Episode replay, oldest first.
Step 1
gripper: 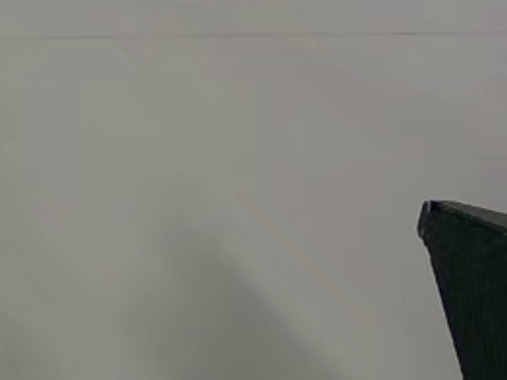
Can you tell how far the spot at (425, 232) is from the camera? 0.110 m
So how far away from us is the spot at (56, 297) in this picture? 0.156 m
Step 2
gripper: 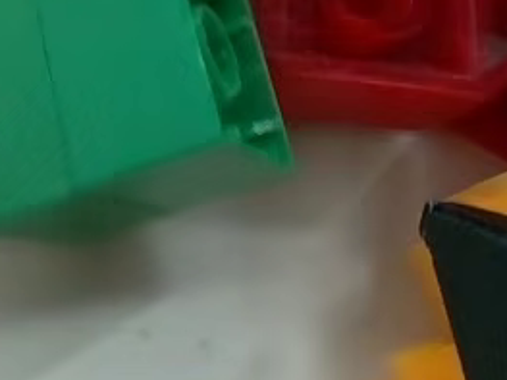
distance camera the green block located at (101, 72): 0.092 m
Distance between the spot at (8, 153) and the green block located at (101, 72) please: 0.016 m
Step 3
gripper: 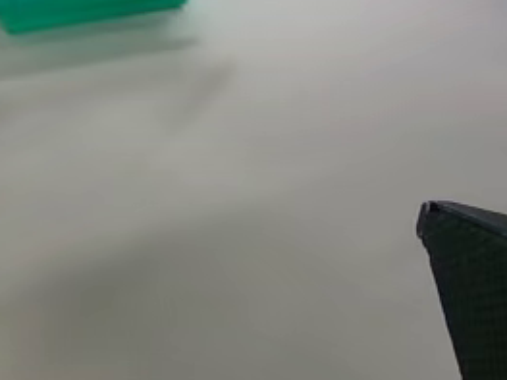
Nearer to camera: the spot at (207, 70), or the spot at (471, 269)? the spot at (471, 269)
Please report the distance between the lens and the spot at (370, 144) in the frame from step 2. 0.136 m
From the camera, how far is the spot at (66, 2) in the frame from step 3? 0.359 m
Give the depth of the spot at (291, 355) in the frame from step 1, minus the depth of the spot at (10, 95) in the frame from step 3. -0.179 m
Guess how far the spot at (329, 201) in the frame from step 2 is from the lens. 0.130 m
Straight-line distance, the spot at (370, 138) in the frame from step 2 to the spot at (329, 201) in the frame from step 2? 0.015 m
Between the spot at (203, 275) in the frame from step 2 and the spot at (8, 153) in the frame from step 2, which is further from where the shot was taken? the spot at (203, 275) in the frame from step 2
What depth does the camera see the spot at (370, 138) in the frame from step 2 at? 0.136 m
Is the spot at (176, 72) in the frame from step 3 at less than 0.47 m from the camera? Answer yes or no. yes
